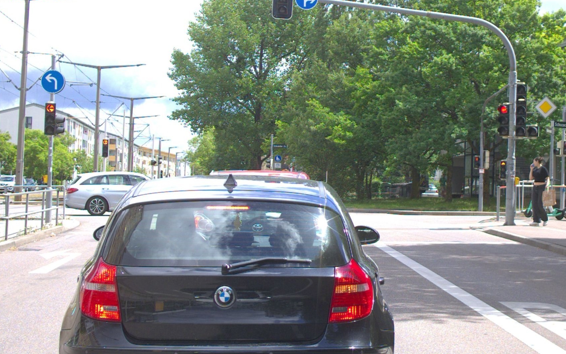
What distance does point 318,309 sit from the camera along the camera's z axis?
5.39 metres

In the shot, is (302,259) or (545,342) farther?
(545,342)

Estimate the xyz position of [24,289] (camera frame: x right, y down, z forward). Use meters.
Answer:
(-3.11, 1.34, 13.71)

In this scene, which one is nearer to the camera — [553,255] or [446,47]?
[553,255]

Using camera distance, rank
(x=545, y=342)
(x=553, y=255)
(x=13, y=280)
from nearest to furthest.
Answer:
1. (x=545, y=342)
2. (x=13, y=280)
3. (x=553, y=255)

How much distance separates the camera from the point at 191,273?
534cm

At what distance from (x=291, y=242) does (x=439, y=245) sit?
52.9 feet

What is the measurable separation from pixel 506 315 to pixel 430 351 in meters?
2.63

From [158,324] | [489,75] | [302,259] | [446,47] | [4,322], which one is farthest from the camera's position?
[446,47]

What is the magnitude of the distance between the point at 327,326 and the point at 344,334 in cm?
12

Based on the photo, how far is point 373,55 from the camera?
7067cm

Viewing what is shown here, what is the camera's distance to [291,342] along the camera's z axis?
5.28 metres

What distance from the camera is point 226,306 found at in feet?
17.3

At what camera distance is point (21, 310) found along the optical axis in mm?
11692

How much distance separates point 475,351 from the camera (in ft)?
31.1

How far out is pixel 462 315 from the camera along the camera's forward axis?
1172 cm

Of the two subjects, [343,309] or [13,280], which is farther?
[13,280]

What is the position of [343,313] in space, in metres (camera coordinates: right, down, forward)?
(0.29, 0.65, 5.46)

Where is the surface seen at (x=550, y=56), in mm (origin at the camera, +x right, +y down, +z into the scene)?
(13315, -5967, 56633)

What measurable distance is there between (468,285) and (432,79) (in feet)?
149

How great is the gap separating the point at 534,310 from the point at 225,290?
767cm

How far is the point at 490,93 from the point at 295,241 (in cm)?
5385

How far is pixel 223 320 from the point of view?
532cm
